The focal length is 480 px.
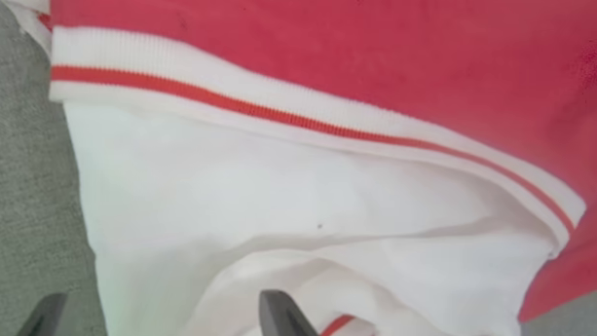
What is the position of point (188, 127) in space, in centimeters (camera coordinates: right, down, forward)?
(-3.4, -1.3, 14.7)

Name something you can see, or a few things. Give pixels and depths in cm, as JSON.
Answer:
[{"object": "garment", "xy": [332, 211], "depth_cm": 16.6}]

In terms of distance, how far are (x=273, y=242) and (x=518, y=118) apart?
10.8cm

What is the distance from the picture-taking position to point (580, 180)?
21.2cm

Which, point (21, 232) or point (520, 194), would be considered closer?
point (21, 232)

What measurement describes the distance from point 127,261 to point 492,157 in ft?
0.449

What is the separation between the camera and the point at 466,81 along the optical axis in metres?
0.195

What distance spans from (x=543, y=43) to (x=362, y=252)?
0.112m

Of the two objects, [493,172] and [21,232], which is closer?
[21,232]

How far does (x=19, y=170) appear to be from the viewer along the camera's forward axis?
0.136m

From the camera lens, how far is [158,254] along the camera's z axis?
14.2 centimetres

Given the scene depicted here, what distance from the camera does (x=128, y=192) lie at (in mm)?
139

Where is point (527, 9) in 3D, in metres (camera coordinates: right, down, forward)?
(0.084, -0.058, 0.209)

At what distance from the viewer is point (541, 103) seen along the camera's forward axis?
20.9 cm

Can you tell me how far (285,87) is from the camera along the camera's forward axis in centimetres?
16.2

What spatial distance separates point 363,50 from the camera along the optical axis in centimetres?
17.8

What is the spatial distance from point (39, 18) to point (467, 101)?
0.505ft
